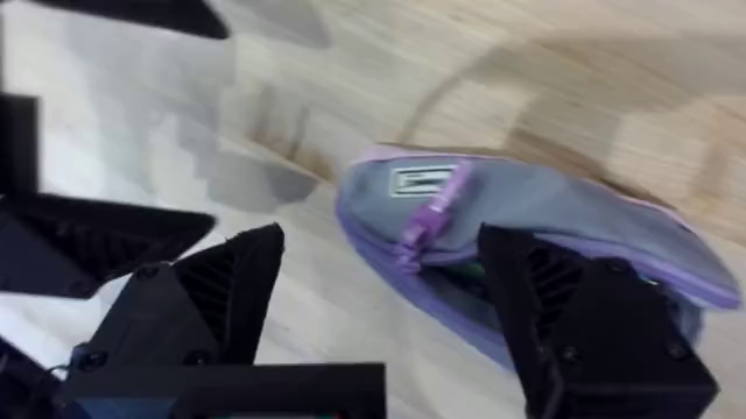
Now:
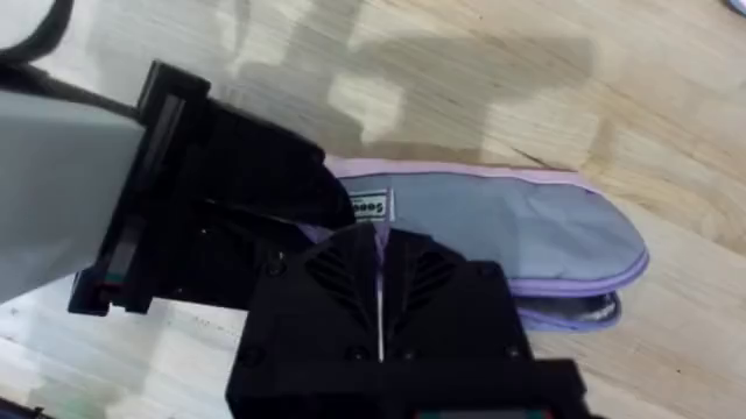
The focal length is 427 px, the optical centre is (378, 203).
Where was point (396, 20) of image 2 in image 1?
[464, 37]
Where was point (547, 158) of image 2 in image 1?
[635, 188]
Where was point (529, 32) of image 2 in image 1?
[617, 44]
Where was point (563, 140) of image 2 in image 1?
[657, 169]
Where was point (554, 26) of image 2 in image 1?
[649, 37]
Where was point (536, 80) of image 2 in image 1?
[624, 100]
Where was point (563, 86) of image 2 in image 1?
[659, 107]
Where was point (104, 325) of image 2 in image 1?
hidden
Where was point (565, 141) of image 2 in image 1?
[660, 170]
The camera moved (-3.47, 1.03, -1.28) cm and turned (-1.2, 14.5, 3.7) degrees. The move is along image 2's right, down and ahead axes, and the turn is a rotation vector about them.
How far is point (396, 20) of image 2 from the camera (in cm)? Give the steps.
Same point in image 1: (464, 37)
Lens distortion: small
With the camera's turn undone = (464, 37) rotated by (1.2, -14.5, -3.7) degrees = (344, 28)
Shift in x = 344 - 396 = -52 px
Pixels from centre = 344 - 378 = -34 px
Depth = (focal length * move right - pixels from centre * move ahead) / shift = (427 * (-3.47) - (-34) * (-1.28)) / (-52) = (-1481.69 - 43.52) / (-52) = -1525.21 / (-52) = 29.3 cm
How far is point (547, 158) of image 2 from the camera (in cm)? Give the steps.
Same point in image 1: (635, 188)
Lens distortion: small
With the camera's turn undone = (635, 188) rotated by (1.2, -14.5, -3.7) degrees = (504, 170)
Shift in x = 504 - 547 = -43 px
Pixels from centre = 504 - 378 = 126 px
Depth = (focal length * move right - pixels from centre * move ahead) / shift = (427 * (-3.47) - 126 * (-1.28)) / (-43) = (-1481.69 - (-161.28)) / (-43) = -1320.41 / (-43) = 30.7 cm
